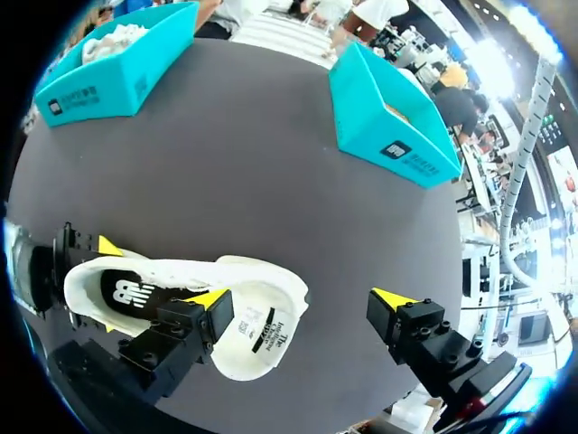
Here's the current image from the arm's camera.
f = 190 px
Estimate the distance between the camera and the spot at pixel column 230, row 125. Around 27.6 cm.
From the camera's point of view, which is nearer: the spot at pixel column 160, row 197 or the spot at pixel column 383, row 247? The spot at pixel column 160, row 197 is closer to the camera.
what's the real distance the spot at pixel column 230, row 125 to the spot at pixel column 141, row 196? I'd say 18.5 cm.
